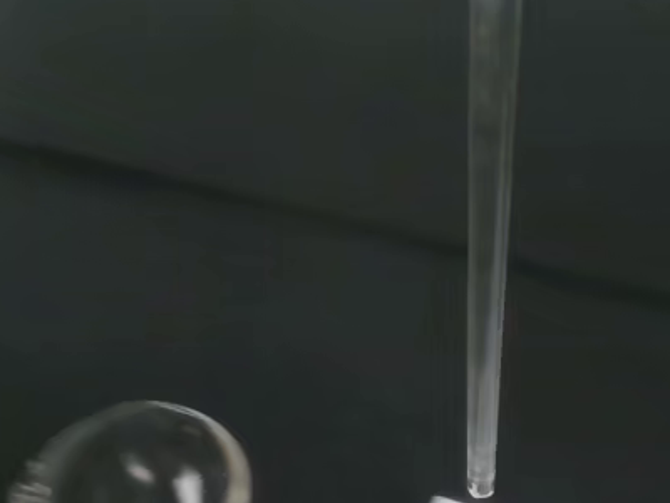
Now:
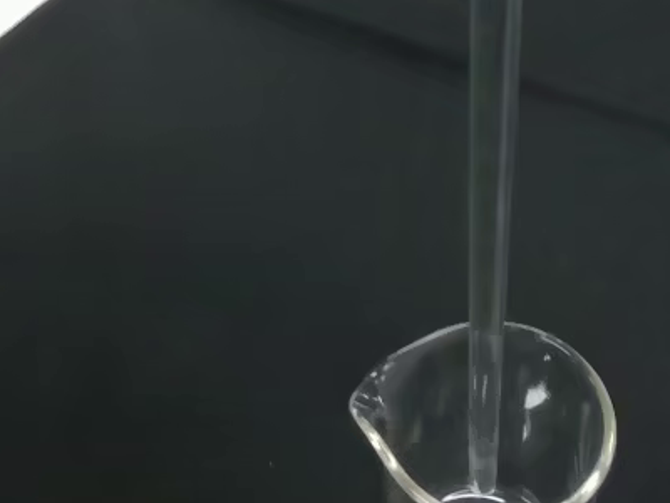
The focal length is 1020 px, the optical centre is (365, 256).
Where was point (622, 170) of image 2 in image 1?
[296, 258]
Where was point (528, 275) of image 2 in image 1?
[215, 361]
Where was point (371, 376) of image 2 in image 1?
[27, 466]
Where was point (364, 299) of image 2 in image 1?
[63, 403]
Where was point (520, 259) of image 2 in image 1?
[208, 347]
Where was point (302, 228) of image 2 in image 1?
[1, 345]
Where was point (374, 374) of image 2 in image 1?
[31, 464]
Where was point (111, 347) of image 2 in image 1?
out of view
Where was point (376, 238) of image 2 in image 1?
[74, 346]
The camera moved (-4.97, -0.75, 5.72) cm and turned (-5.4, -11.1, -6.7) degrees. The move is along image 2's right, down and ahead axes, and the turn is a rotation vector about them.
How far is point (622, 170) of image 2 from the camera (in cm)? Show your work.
Same point in image 1: (296, 258)
Lens distortion: small
Corrected for the turn = (296, 258) rotated by (5.4, 11.1, 6.7) degrees = (500, 165)
Parallax in x = 500 - 622 = -122 px
Pixels from centre = 500 - 365 = 135 px
Depth = (focal length · move right - pixels from centre · move ahead) / parallax = (1020 · (-4.97) - 135 · 5.72) / (-122) = (-5069.4 - 772.2) / (-122) = -5841.6 / (-122) = 47.9 cm
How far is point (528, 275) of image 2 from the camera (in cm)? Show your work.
Same point in image 1: (215, 361)
Lens distortion: small
Corrected for the turn = (215, 361) rotated by (5.4, 11.1, 6.7) degrees = (408, 257)
Parallax in x = 408 - 528 = -120 px
Pixels from centre = 408 - 365 = 43 px
Depth = (focal length · move right - pixels from centre · move ahead) / parallax = (1020 · (-4.97) - 43 · 5.72) / (-120) = (-5069.4 - 245.96) / (-120) = -5315.36 / (-120) = 44.3 cm
